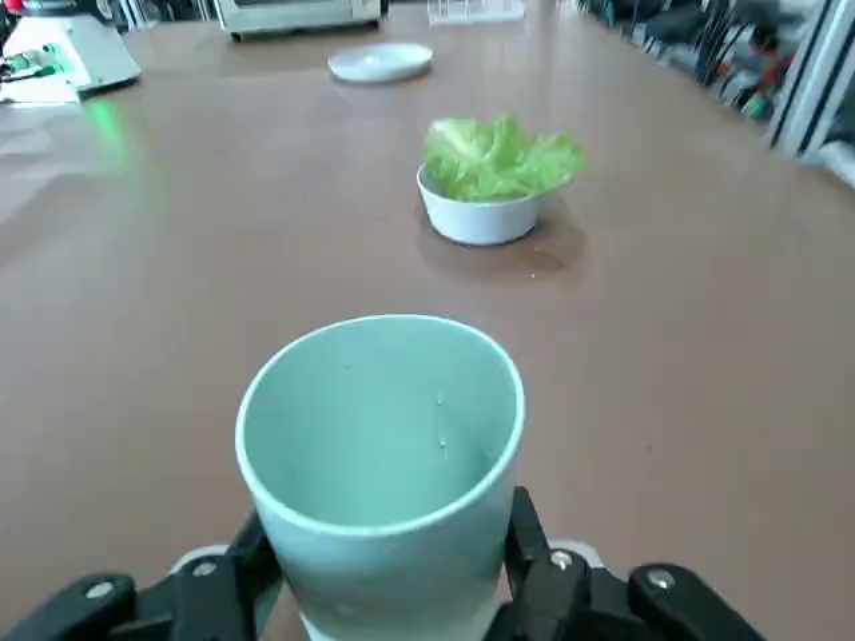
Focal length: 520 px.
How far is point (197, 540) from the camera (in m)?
0.26
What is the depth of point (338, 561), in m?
0.10
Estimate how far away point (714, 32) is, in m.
0.83
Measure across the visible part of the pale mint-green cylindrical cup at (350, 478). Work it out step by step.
Real span ~ 5.4 cm
Edge pixels: (245, 478), (513, 478)
Span in pixels = 513 - 245 = 268 px
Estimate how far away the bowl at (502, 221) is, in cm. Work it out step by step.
Real span ~ 9.7 cm
Edge pixels: (424, 199), (532, 227)
Span in pixels = sqrt((532 - 424)**2 + (227 - 199)**2) = 112 px
Distance = focal length * real span / span in pixels = 520 * 9.7 / 112 = 45.0 cm
